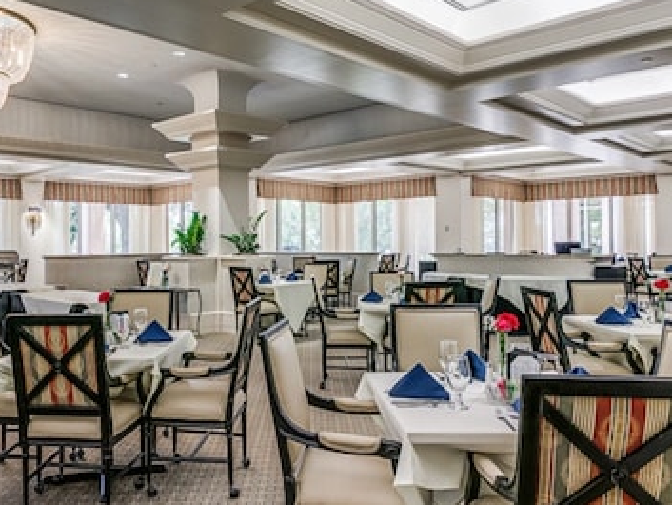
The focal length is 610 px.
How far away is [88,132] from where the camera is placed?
832 centimetres

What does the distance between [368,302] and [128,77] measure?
12.4ft

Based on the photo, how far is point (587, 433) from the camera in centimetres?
152

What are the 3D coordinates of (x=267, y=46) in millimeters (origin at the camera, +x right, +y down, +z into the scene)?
(-531, -1560, 4530)

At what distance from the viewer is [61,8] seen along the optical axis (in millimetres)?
3594

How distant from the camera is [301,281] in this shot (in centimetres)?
777

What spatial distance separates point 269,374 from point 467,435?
0.66 m

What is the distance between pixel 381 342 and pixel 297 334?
2904 mm

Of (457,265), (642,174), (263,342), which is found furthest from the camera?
(642,174)

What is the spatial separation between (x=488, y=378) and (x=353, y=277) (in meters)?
8.02

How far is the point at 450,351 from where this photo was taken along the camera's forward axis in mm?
2580

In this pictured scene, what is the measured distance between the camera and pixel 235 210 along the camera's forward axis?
23.9 ft

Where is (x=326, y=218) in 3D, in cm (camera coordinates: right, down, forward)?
(-32, -93, 1637)

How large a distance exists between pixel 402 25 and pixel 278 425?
3.73 metres

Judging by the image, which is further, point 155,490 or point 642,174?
point 642,174

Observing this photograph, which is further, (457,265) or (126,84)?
(457,265)

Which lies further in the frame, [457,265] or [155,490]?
[457,265]

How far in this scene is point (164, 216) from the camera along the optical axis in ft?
51.6

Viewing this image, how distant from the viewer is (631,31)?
4.67 m

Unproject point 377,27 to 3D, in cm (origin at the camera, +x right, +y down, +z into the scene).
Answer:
(30, -173, 471)

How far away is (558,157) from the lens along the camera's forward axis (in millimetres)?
12114

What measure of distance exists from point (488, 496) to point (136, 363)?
1.73 m

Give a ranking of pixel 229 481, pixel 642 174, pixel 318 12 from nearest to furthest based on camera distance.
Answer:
pixel 229 481 < pixel 318 12 < pixel 642 174
